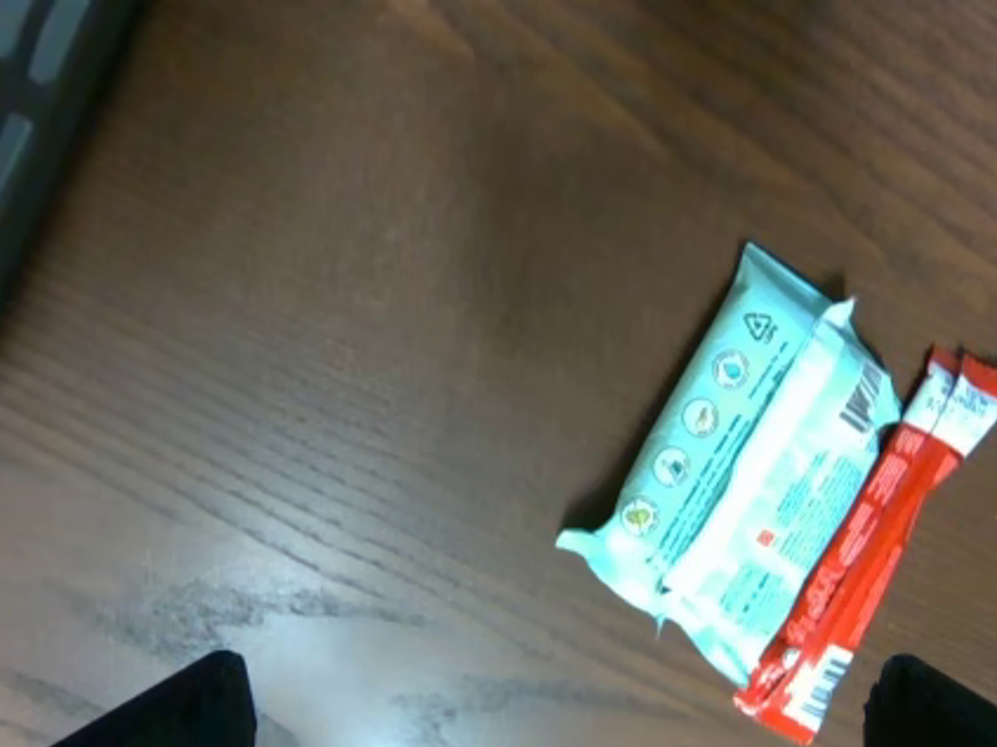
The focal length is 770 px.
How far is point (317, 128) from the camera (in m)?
0.249
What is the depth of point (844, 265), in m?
0.276
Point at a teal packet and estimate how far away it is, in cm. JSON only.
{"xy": [762, 448], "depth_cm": 25.3}
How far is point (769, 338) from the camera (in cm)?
25.4
